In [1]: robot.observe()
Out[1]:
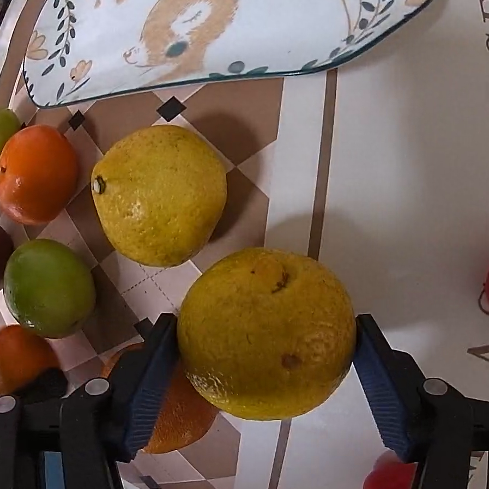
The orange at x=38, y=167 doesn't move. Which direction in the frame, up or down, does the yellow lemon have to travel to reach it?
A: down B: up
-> B
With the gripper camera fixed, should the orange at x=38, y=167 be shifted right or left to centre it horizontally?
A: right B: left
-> A
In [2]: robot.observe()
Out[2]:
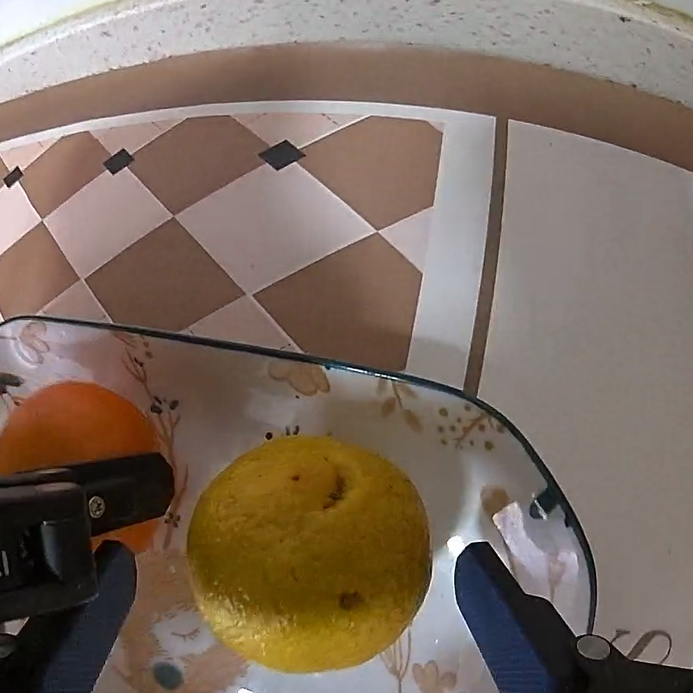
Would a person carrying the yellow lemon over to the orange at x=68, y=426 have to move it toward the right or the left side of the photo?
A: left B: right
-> A
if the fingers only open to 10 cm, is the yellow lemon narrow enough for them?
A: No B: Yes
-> B
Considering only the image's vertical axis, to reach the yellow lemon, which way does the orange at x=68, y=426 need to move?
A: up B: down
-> B
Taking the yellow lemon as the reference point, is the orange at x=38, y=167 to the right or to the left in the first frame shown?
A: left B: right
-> A
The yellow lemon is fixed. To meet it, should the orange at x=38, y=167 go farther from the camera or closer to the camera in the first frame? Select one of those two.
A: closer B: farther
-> A
